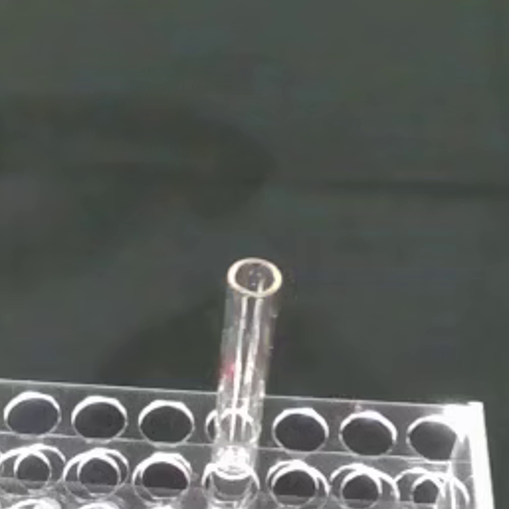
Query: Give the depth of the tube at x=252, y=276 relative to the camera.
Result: It's about 38 cm away.
